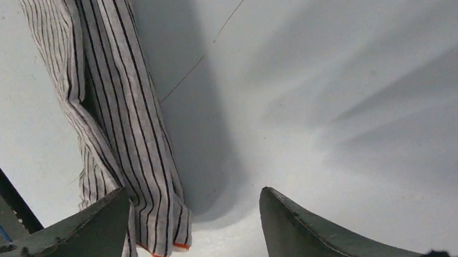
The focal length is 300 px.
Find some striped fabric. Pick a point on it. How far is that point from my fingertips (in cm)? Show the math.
Where the fingertips would meet: at (194, 193), depth ~ 14.9 cm
Striped fabric: at (79, 21), depth ~ 15.6 cm
Ahead = object depth - fingertip depth = 15.6 - 14.9 = 0.7 cm
Right of the fingertips ~ -6.1 cm
Down from the fingertips ~ -9.0 cm
Straight-line distance = sqrt(ahead**2 + right**2 + down**2) = sqrt(0.7**2 + (-6.1)**2 + (-9.0)**2) = 10.9 cm
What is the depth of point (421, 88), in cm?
12.5
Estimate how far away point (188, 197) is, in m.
0.214
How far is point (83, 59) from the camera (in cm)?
16.2
